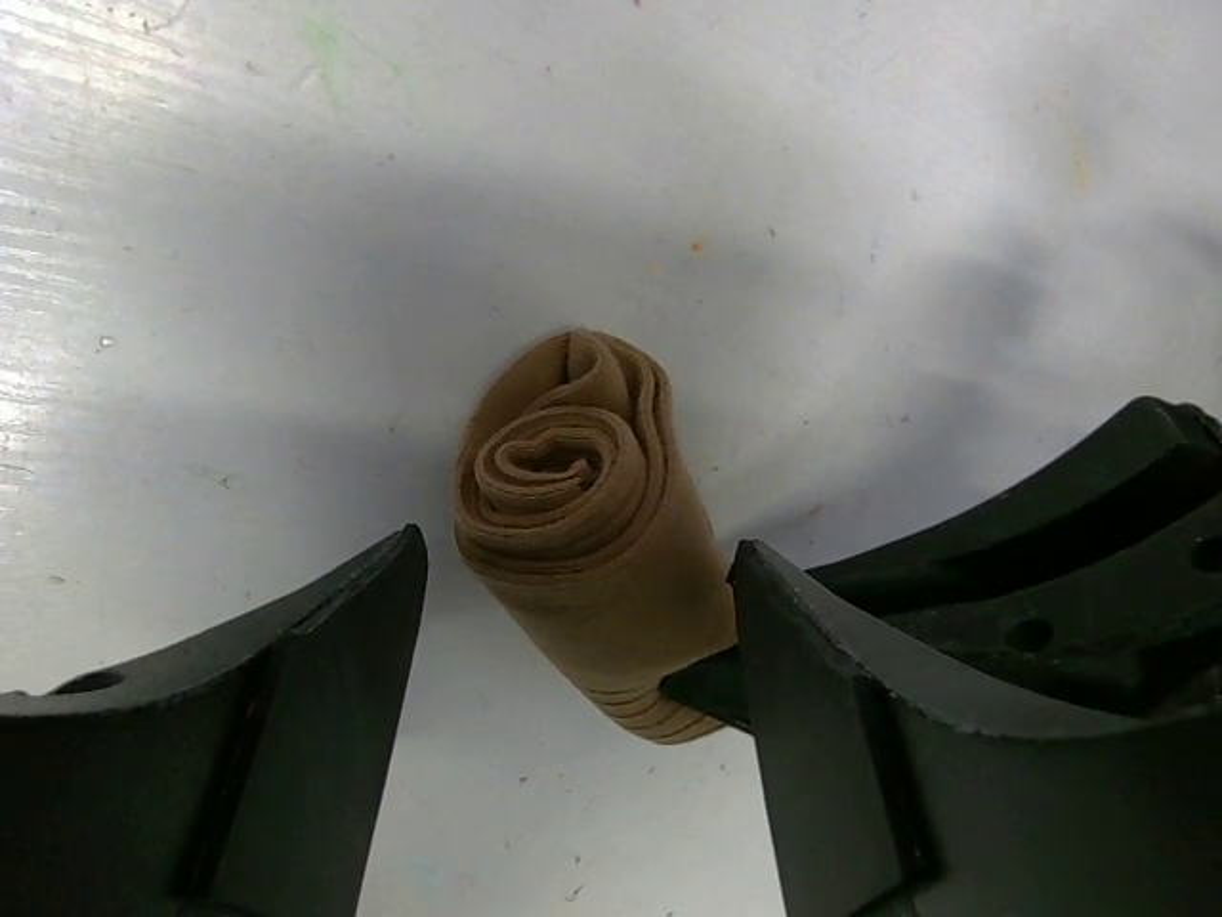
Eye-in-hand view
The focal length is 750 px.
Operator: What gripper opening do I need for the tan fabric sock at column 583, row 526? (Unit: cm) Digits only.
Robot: 5.1
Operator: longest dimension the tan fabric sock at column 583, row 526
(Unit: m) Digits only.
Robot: 0.099
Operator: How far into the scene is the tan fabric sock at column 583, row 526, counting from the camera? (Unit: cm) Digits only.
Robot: 14.8
